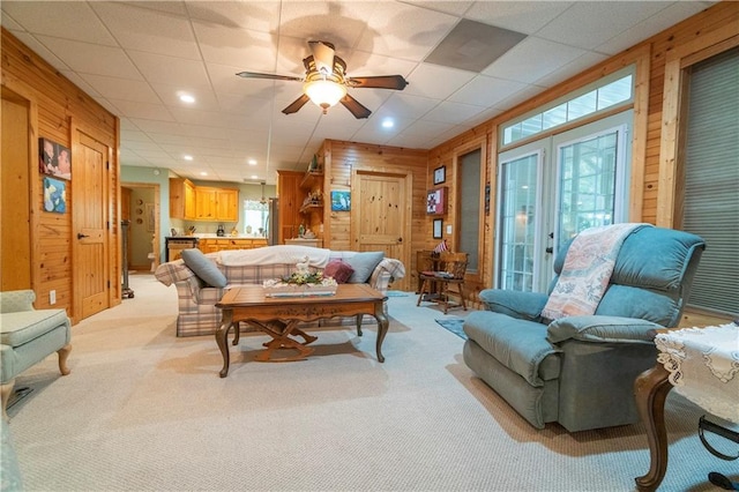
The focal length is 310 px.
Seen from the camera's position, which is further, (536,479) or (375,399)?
(375,399)

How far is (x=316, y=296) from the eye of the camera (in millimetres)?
2385

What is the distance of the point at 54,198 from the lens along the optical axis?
3078mm

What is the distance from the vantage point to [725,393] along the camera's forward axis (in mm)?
1003

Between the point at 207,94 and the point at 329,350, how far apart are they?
316 cm

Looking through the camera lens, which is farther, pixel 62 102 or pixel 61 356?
pixel 62 102

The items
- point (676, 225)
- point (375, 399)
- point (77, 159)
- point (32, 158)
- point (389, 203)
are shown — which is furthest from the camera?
point (389, 203)

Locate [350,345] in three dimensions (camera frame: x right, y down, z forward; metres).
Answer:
(-0.18, 0.92, 2.84)

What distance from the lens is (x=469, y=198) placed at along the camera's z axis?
494 cm

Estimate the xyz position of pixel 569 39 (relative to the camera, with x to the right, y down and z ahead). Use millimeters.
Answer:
(1640, -1687, 2527)

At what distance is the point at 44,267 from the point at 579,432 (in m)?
4.50

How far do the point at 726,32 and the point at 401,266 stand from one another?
3.01m

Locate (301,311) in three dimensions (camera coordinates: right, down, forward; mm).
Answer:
(-503, 485, 2297)

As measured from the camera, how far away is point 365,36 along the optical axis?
2480mm

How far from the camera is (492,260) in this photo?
14.0 feet

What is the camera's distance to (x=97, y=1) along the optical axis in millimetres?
2146

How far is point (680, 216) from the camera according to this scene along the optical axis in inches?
91.5

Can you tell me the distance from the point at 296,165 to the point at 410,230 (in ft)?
10.8

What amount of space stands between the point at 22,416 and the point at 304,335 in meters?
1.70

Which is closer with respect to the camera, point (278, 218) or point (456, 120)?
point (456, 120)

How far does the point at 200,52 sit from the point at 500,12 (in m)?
2.49

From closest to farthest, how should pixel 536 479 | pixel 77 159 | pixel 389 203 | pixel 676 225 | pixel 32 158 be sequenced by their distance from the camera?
pixel 536 479 → pixel 676 225 → pixel 32 158 → pixel 77 159 → pixel 389 203

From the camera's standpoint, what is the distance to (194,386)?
6.70 ft
